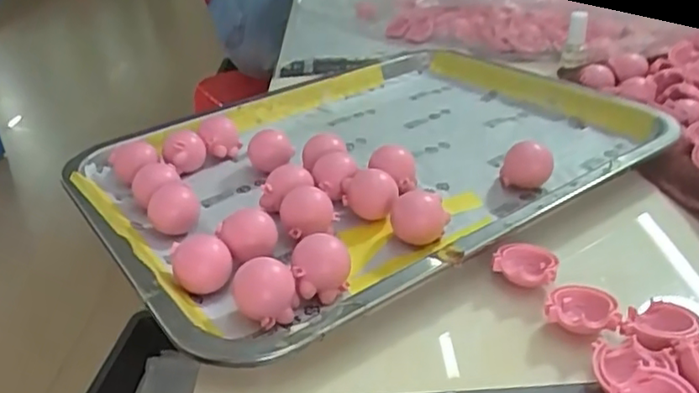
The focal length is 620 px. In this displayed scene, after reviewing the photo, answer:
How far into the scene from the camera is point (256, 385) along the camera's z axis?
10.11 inches

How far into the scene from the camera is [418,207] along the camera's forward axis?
335 millimetres

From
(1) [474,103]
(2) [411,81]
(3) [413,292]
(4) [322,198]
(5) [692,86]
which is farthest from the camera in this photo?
(2) [411,81]

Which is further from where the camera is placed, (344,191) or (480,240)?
(344,191)

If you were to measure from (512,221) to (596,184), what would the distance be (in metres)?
0.072

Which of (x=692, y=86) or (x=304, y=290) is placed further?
(x=692, y=86)

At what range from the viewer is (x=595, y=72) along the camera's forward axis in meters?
0.515

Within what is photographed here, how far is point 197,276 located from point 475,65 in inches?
14.00

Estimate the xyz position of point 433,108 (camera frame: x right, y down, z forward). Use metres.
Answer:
(0.069, -0.073, 0.512)

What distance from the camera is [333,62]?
64.9cm

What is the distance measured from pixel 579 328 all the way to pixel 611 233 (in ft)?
0.408

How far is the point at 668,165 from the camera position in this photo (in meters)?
0.391

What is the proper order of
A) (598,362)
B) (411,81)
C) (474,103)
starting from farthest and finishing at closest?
(411,81) > (474,103) > (598,362)

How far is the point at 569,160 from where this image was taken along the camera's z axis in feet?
1.357

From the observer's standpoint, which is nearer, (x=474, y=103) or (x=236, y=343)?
(x=236, y=343)

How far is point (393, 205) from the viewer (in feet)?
1.128

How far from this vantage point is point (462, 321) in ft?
0.964

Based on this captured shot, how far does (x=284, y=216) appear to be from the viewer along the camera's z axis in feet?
1.137

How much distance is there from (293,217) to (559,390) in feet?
0.532

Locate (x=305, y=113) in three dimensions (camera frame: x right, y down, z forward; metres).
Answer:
(-0.035, -0.065, 0.487)

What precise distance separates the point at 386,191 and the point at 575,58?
1.029ft

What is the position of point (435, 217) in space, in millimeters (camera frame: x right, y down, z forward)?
(47, 12, 339)

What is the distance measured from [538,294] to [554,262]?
18 millimetres
